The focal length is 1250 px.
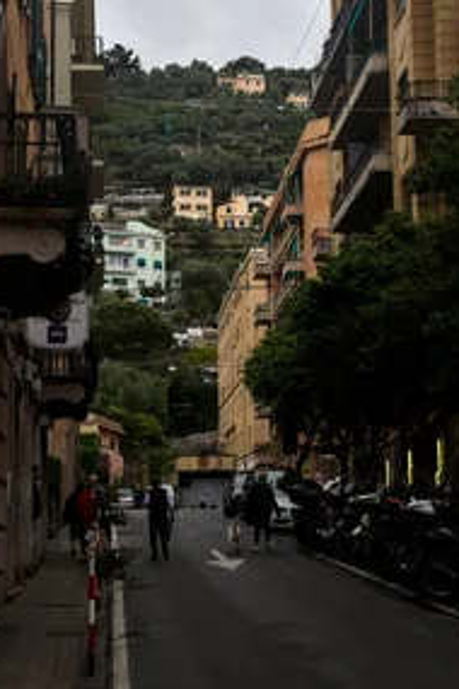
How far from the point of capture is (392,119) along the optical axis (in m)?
38.9

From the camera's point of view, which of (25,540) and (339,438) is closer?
(25,540)

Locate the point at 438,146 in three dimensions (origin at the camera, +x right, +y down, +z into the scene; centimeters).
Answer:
(294, -278, 1762)

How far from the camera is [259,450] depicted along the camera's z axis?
3113 inches

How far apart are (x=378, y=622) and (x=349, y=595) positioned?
10.6 feet

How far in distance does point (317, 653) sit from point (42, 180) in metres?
5.55

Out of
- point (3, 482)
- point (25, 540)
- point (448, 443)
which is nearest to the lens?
point (3, 482)

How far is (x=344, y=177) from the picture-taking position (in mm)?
46276

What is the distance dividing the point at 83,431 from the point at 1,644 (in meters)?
56.2

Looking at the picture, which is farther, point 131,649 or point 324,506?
point 324,506

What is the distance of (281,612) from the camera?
15735 millimetres

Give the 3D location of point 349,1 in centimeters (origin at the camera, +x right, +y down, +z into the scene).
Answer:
(419, -1198, 4414)

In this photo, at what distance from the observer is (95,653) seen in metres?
11.6

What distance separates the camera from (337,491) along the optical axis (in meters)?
27.3

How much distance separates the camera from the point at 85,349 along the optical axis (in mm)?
28083

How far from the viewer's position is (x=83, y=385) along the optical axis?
92.9 ft

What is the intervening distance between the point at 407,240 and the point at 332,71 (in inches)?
894

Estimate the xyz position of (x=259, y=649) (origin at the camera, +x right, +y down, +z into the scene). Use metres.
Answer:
(0.31, 3.08, 12.53)

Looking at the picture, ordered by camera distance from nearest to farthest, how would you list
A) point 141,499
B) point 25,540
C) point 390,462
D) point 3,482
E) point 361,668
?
point 361,668 < point 3,482 < point 25,540 < point 390,462 < point 141,499

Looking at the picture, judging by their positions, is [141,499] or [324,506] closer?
[324,506]

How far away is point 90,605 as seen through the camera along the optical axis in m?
11.1

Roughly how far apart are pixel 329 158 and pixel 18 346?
41185 mm

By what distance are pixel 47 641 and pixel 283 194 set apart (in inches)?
2310
